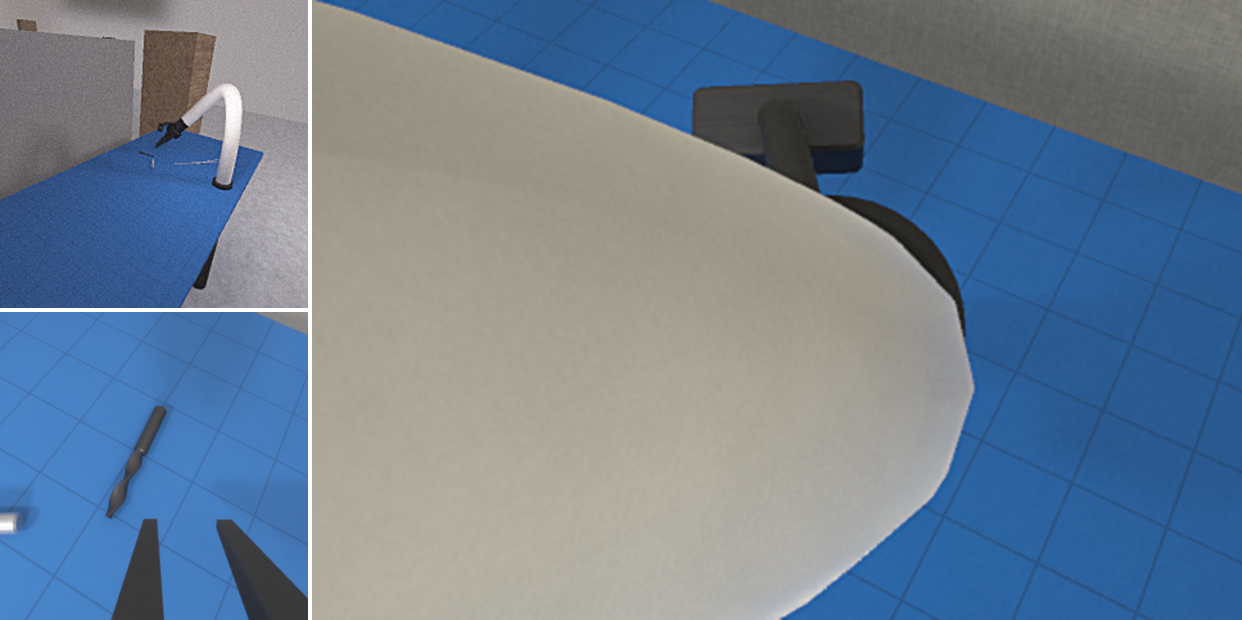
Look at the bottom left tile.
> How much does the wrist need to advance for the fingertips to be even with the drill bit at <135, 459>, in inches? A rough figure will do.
2 in
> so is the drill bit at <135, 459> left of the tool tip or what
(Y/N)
Y
